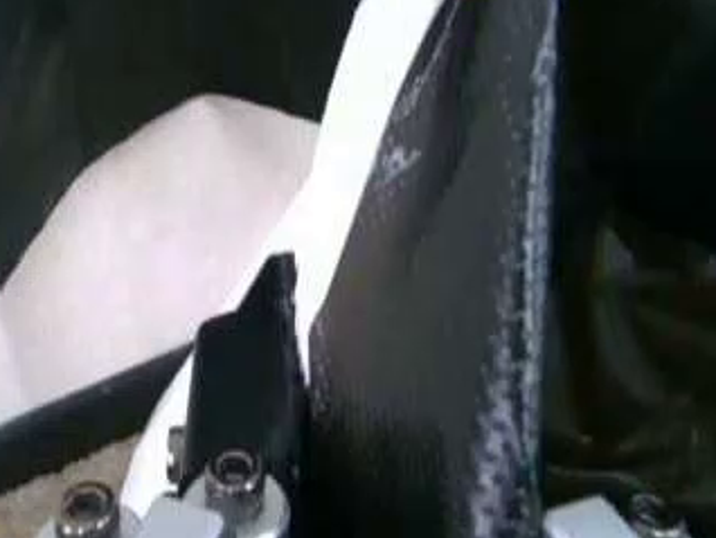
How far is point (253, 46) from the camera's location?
429 mm

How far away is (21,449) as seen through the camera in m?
0.493

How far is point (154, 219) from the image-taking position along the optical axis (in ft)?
1.548

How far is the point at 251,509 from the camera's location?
89 millimetres

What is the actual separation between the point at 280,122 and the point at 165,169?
0.261ft

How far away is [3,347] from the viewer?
44.9 cm

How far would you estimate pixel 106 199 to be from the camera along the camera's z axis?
0.442 m

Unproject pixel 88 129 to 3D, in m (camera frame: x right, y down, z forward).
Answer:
(-0.144, -0.056, 0.377)

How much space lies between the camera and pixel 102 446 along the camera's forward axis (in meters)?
0.536

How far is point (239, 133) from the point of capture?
1.561 feet

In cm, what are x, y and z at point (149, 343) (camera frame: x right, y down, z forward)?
(-15.4, 4.1, 52.5)

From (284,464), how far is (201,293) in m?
0.446

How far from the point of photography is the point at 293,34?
0.423 m

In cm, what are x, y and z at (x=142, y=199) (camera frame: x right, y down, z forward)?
(-13.9, -3.4, 45.8)

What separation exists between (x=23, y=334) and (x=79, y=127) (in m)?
0.142
